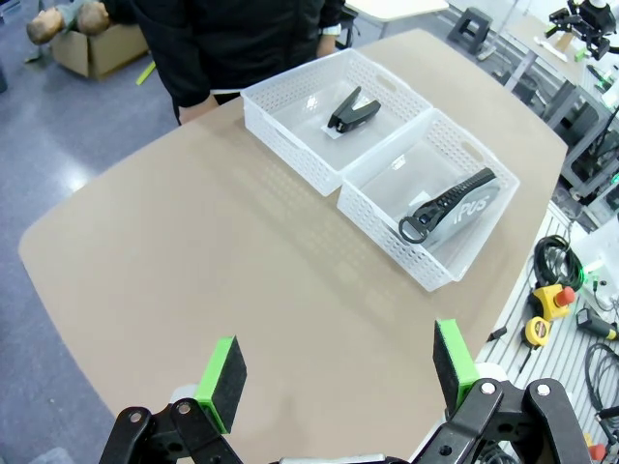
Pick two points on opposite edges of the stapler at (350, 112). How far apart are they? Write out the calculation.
Physical span: about 5.4 cm
Endpoints: (341, 104), (363, 123)
Span in the image = sqrt((363 - 341)^2 + (123 - 104)^2) = 29 px
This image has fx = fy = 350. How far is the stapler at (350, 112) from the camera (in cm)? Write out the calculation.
Depth = focal length * physical span / span in the image = 350 * 5.4 / 29 = 65.2 cm
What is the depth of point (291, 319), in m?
0.44
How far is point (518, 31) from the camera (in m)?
1.43
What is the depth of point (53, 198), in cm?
138.8
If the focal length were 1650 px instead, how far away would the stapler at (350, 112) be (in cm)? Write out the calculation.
Depth = focal length * physical span / span in the image = 1650 * 5.4 / 29 = 307.2 cm
